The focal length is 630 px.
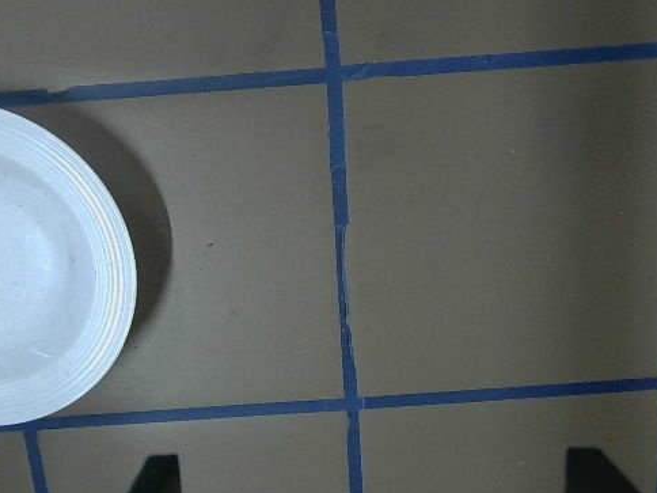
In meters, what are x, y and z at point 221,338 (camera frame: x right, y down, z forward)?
(-0.078, 0.067, 0.458)

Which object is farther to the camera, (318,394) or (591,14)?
(318,394)

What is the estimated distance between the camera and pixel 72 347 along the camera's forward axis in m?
0.43

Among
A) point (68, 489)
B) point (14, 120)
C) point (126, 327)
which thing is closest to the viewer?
point (14, 120)

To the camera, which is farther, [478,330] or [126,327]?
[478,330]

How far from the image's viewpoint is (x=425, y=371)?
465 mm

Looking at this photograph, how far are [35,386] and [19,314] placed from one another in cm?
5.2

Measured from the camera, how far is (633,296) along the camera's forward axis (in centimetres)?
45.1

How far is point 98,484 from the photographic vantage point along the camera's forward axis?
489 mm

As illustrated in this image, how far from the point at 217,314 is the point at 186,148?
0.12m

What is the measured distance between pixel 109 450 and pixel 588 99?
1.409 ft

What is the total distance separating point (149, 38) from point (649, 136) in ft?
1.11

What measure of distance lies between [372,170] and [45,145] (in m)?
0.21

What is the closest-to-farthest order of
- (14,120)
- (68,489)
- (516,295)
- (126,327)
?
1. (14,120)
2. (126,327)
3. (516,295)
4. (68,489)

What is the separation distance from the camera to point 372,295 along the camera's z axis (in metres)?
0.45

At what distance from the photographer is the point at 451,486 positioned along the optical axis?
1.607 feet

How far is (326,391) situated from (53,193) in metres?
0.24

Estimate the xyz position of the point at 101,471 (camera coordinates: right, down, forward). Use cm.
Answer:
(-17.5, 17.4, 48.6)

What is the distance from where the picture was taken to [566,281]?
1.472ft

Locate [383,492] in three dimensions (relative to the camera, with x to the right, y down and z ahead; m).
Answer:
(0.043, 0.191, 0.491)

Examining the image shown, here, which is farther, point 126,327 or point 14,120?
point 126,327

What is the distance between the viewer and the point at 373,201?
1.424ft

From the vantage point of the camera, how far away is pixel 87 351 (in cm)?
43.0
